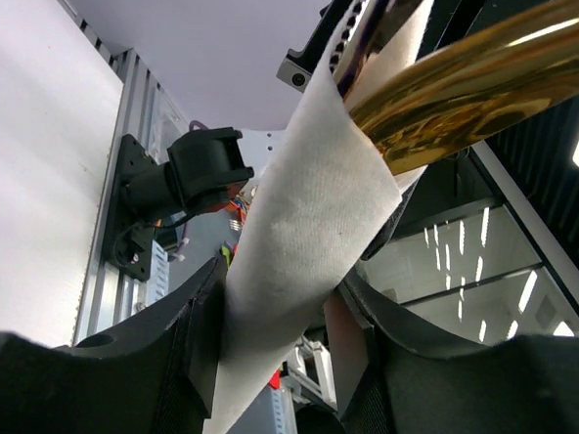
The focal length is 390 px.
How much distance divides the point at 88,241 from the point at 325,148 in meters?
0.361

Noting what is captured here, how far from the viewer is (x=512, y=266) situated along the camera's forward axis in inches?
172.83

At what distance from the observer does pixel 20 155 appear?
0.328 meters

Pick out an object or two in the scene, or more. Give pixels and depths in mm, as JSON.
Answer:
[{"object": "gold spoon", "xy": [459, 90], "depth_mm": 77}, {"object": "napkin", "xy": [310, 197], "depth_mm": 89}]

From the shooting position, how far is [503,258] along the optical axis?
4.455 m

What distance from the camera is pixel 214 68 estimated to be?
69.2 centimetres

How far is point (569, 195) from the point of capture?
11.572 feet

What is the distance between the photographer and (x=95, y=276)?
36.9 cm

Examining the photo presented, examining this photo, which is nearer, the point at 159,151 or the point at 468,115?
the point at 468,115

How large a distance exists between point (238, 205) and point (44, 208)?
51.7cm

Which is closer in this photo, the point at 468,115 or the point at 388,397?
the point at 388,397

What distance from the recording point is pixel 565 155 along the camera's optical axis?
3.416m

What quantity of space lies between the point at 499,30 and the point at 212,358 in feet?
0.332

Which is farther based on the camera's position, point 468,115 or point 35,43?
point 35,43

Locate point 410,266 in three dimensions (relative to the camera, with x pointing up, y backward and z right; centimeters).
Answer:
(-60.6, -473.1, 148.2)

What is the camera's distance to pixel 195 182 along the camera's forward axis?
0.411 metres

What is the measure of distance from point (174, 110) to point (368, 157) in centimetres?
70.5

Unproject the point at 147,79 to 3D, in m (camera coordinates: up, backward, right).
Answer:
(0.236, -0.652, -0.244)
